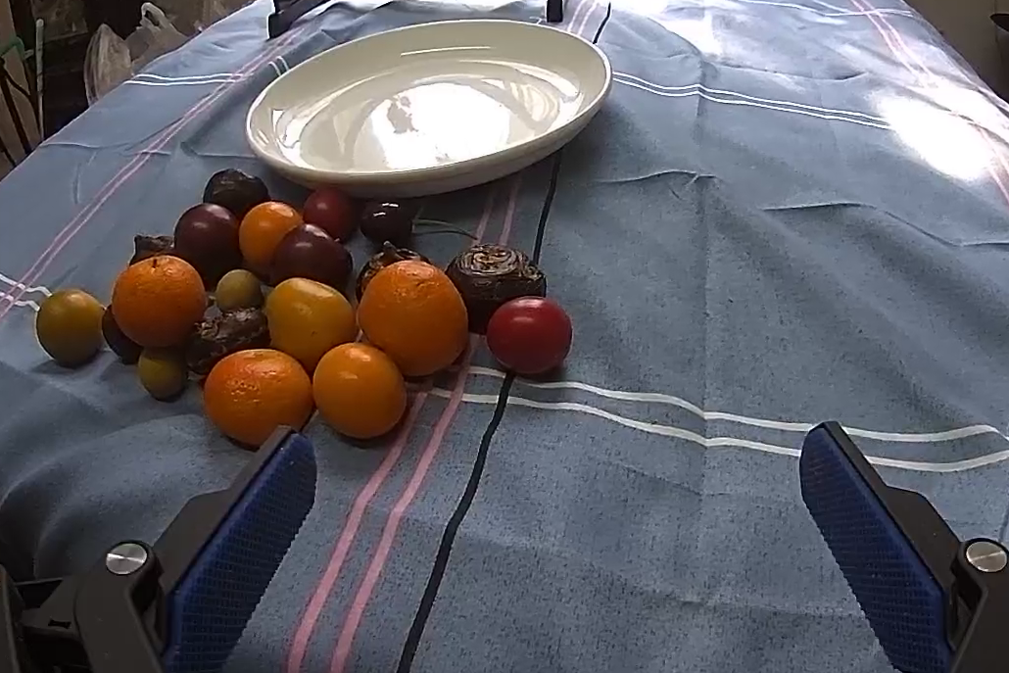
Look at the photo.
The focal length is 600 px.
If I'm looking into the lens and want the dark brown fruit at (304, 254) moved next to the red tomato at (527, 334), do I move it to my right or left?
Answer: left
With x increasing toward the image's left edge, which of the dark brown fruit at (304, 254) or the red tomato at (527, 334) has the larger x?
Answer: the dark brown fruit
